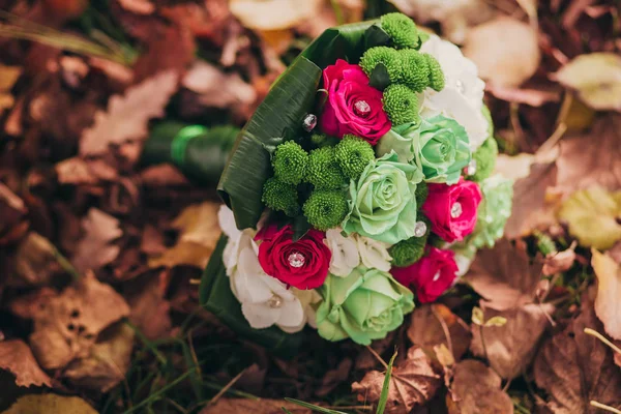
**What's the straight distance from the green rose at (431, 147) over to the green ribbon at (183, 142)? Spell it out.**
twenty-six centimetres

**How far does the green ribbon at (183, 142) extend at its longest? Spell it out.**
four centimetres

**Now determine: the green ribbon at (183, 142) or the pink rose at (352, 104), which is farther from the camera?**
the green ribbon

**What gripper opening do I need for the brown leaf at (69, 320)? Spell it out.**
eight centimetres

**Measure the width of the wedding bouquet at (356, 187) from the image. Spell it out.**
twenty-two centimetres

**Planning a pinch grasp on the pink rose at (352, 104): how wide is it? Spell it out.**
five centimetres

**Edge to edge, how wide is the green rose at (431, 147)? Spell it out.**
six centimetres

